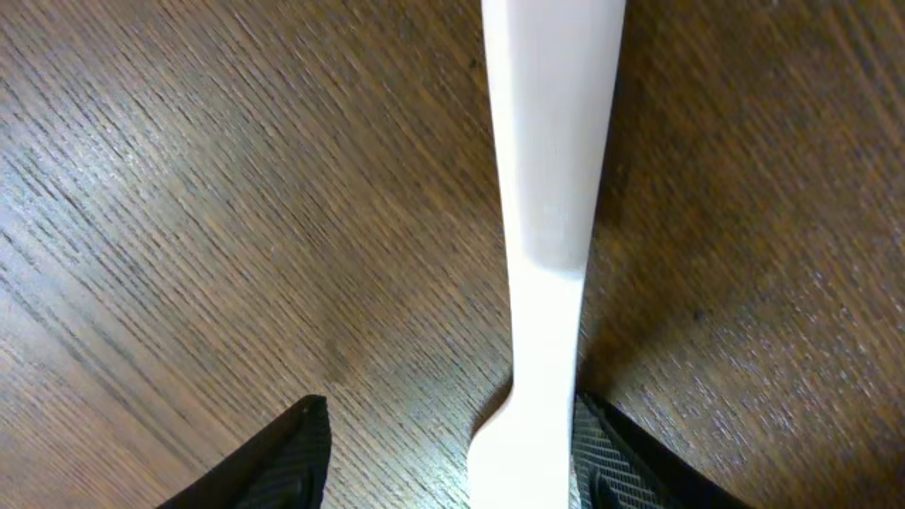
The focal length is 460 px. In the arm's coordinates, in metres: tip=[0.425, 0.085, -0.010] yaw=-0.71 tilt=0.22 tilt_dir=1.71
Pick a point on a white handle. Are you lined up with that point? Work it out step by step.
White handle: pixel (550, 168)
Spot straight below the gripper: (453, 404)
Gap right in the image ~ 0.017 m
Gap up in the image ~ 0.051 m
Image right, in the arm's axes = (cos(yaw), sin(yaw)) = (cos(-0.71), sin(-0.71)) = (0.758, -0.652)
Image up, in the arm's axes = (-sin(yaw), cos(yaw)) = (0.652, 0.758)
Move = gap right * image right + gap up * image up = 0.017 * (0.758, -0.652) + 0.051 * (0.652, 0.758) = (0.046, 0.028) m
Goal = tip + move = (0.425, 0.085) + (0.046, 0.028) = (0.471, 0.113) m
Distance to move = sqrt(0.046**2 + 0.028**2) = 0.054 m
Lined up (within 0.02 m)? 0.054 >= 0.02, so no
